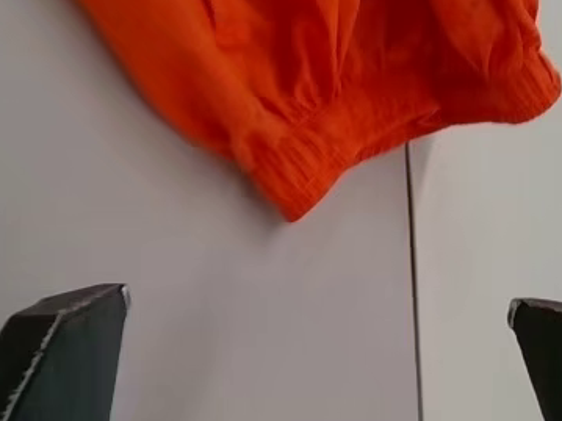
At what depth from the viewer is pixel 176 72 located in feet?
0.566

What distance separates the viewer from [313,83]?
0.654 ft

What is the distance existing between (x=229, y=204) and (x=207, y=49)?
53 mm

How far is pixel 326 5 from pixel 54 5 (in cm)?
7.8

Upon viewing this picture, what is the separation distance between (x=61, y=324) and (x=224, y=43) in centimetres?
12.4

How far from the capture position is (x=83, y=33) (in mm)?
183

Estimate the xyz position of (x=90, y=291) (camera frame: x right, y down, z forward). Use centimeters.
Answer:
(-3.1, 1.3, 10.0)

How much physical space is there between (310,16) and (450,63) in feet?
0.235

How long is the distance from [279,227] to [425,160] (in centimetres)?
9.4

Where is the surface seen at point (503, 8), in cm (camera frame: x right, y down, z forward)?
(7.6, -6.9, 21.7)

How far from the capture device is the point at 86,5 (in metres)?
0.171

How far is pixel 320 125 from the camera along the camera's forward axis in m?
0.201

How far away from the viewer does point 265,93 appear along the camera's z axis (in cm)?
18.9

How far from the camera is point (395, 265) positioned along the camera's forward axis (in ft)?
0.823

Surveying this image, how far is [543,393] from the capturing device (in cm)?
8.9

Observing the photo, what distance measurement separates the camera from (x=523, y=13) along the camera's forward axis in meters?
0.216

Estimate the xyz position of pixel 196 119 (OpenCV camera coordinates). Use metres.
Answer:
(-0.024, -0.025, 0.179)

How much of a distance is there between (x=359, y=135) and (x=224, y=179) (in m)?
0.050
